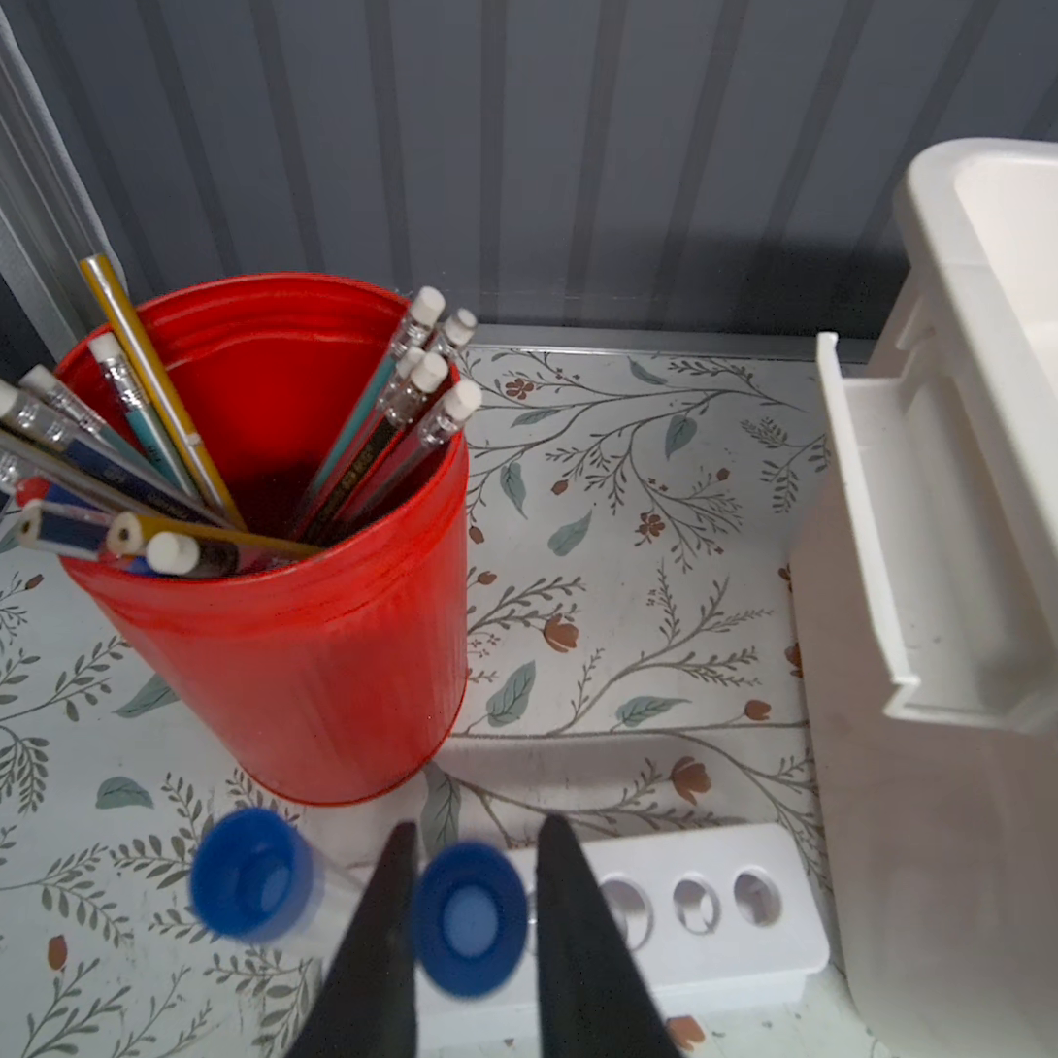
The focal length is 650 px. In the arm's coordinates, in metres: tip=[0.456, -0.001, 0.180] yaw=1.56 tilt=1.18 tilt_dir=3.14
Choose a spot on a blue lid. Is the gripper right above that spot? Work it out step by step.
Blue lid: pixel (472, 901)
Where the gripper would land: (471, 860)
Error right in the picture ~ 0.000 m
Error up in the picture ~ -0.005 m
Picture right, in the arm's axes = (cos(yaw), sin(yaw)) = (cos(1.56), sin(1.56)) = (0.011, 1.000)
Picture up, in the arm's axes = (-sin(yaw), cos(yaw)) = (-1.000, 0.011)
Move = error right * picture right + error up * picture up = 0.000 * (0.011, 1.000) + (-0.005) * (-1.000, 0.011) = (0.005, 0.000) m
New position = tip + move = (0.456, -0.001) + (0.005, 0.000) = (0.461, -0.001) m
Distance to move = sqrt(0.005**2 + 0.000**2) = 0.005 m
Lined up (within 0.02 m)? 0.005 < 0.02, so yes
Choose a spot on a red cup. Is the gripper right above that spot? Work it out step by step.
Red cup: pixel (311, 658)
Where the gripper would land: (471, 860)
Error right in the picture ~ -0.041 m
Error up in the picture ~ 0.053 m
Picture right, in the arm's axes = (cos(yaw), sin(yaw)) = (cos(1.56), sin(1.56)) = (0.011, 1.000)
Picture up, in the arm's axes = (-sin(yaw), cos(yaw)) = (-1.000, 0.011)
Move = error right * picture right + error up * picture up = -0.041 * (0.011, 1.000) + 0.053 * (-1.000, 0.011) = (-0.053, -0.040) m
New position = tip + move = (0.456, -0.001) + (-0.053, -0.040) = (0.403, -0.041) m
Distance to move = sqrt((-0.053)**2 + (-0.040)**2) = 0.066 m
Lined up (within 0.02 m)? 0.066 >= 0.02, so no
